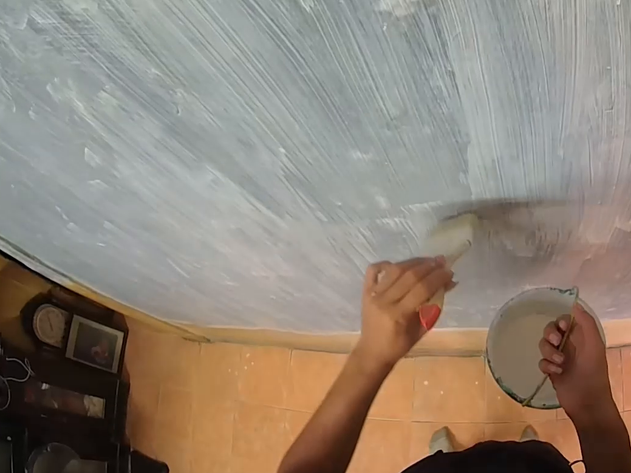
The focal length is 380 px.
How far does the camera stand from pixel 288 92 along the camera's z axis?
0.34 meters

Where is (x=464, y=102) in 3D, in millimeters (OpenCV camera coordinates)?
(132, -126, 309)

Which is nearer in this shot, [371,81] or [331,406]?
[371,81]

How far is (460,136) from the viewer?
1.151 feet

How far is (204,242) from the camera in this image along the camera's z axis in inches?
28.07

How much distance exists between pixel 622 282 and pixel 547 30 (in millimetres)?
662

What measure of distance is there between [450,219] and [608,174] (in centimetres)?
22.3

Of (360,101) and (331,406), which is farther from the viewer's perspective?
(331,406)

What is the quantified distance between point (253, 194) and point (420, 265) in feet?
0.84

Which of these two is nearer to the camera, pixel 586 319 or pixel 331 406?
pixel 586 319

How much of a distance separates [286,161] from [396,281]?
0.626 feet

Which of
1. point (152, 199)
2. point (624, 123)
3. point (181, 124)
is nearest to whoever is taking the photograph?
point (624, 123)

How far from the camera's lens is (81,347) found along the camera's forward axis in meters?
1.97

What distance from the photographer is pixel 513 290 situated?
0.69 m

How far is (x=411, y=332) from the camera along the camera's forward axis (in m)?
0.38

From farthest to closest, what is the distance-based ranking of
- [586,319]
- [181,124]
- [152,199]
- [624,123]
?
[152,199] > [181,124] > [586,319] > [624,123]

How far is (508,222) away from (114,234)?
78.5 centimetres

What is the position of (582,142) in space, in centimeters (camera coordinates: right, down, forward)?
(27.3, -10.3, 30.9)

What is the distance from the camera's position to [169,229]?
67.8 cm

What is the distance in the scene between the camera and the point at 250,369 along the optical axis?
1.78 meters

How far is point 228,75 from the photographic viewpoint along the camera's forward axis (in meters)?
0.33

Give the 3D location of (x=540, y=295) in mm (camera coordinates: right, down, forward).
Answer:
(322, 87, 464)

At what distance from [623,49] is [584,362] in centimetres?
30.4
